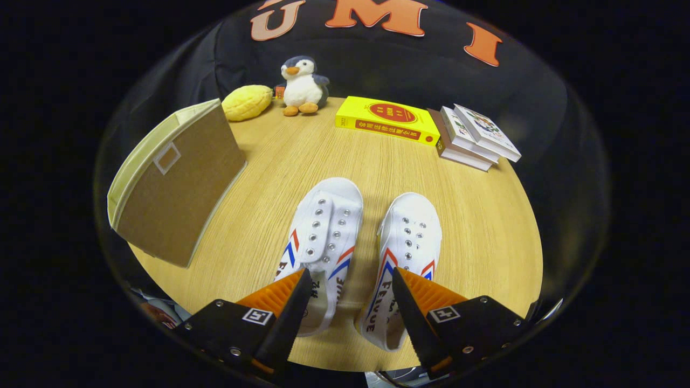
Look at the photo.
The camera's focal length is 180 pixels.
- Estimate the distance from the camera to the point at x=329, y=108. Measure in inches. Just the number.
= 19.1
- Checking: how far is the point at x=340, y=167 from my camera right now? Measure in inches. Just the number.
= 13.0
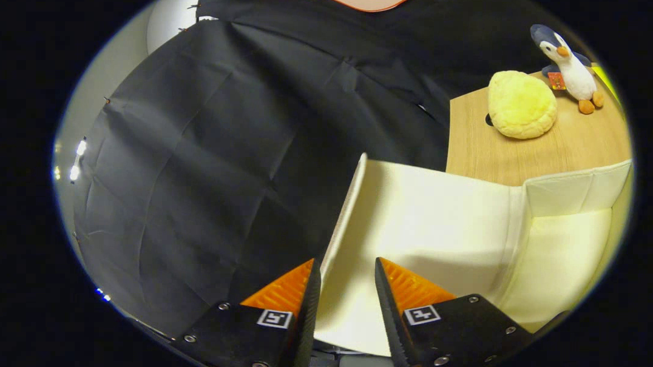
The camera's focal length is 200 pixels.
- Estimate the distance from the camera to the point at x=383, y=103. Measure in inches. Just the number.
= 29.3
- Checking: how far is the point at x=298, y=158 from my camera right now? Measure in inches. Just the number.
= 27.9
